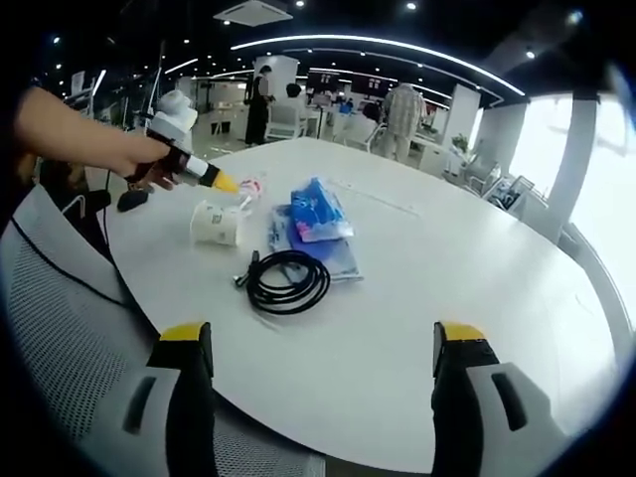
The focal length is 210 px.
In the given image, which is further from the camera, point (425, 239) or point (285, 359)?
point (425, 239)

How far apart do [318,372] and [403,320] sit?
0.462ft

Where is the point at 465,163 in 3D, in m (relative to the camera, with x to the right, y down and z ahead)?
(2.133, -1.050, 2.433)

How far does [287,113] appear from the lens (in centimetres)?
264.8

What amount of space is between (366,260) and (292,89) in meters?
3.111

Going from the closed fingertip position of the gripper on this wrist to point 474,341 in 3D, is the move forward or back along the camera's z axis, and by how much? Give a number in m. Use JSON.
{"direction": "back", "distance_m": 0.061}

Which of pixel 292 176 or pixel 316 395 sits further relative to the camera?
pixel 292 176

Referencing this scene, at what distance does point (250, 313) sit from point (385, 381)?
0.182 metres

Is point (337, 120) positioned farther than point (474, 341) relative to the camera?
Yes

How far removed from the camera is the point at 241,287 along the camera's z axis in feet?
0.886

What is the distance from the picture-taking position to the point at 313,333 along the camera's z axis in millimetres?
233

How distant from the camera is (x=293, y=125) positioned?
2.731 m

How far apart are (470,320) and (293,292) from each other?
29.4 cm

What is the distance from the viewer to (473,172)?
7.143 feet

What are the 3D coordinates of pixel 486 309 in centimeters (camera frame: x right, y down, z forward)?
(30.9, 14.1, 28.2)

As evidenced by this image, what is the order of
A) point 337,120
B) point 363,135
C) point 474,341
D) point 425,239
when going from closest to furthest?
point 474,341
point 425,239
point 363,135
point 337,120

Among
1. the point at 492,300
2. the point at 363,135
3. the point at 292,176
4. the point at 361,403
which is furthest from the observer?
the point at 363,135

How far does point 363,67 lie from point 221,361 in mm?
6248

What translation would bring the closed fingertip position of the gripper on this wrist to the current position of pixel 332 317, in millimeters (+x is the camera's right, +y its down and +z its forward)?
(3, 52, 128)

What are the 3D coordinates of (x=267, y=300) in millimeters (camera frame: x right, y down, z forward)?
(-66, 82, 244)

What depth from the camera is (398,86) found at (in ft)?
6.821

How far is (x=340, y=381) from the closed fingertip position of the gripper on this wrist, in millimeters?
119

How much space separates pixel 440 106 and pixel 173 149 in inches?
240.63

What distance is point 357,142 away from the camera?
2.417m

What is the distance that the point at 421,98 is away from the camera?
204.8 centimetres

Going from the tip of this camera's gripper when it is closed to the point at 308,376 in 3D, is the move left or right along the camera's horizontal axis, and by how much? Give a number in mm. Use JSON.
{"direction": "left", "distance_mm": 25}

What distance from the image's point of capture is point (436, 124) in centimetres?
439.7
